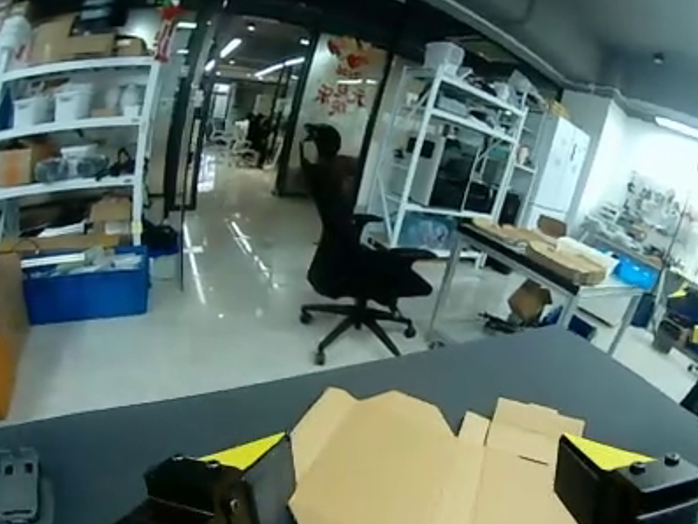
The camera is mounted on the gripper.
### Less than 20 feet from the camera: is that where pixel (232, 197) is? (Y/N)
Y.

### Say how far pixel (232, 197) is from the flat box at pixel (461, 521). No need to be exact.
roughly 15 feet

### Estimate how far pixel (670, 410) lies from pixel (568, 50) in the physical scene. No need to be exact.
About 14 feet, straight-line.

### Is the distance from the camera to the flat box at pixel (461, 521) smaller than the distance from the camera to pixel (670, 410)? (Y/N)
Y.

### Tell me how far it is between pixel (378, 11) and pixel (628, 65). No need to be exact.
Around 10 feet.

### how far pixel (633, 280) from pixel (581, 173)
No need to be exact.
That's roughly 9 feet.

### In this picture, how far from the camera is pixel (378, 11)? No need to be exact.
I'd estimate 10 feet.

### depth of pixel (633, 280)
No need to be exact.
Maybe 5 feet.

